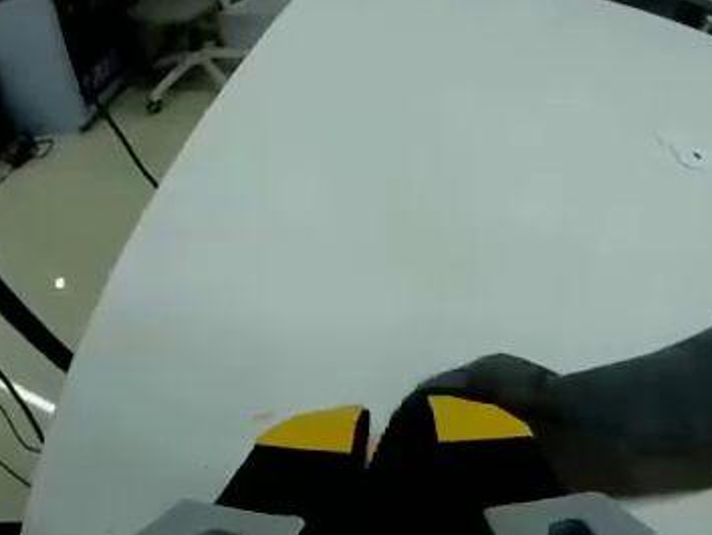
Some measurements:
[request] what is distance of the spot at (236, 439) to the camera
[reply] Estimated at 0.185 metres.
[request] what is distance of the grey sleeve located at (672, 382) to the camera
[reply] Estimated at 0.184 metres.
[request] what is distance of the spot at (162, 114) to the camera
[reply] Estimated at 1.693 metres.
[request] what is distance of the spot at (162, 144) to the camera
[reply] Estimated at 1.557 metres.
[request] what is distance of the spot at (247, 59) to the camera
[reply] Estimated at 0.410 metres.
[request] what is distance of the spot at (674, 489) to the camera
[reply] Estimated at 0.153 metres.
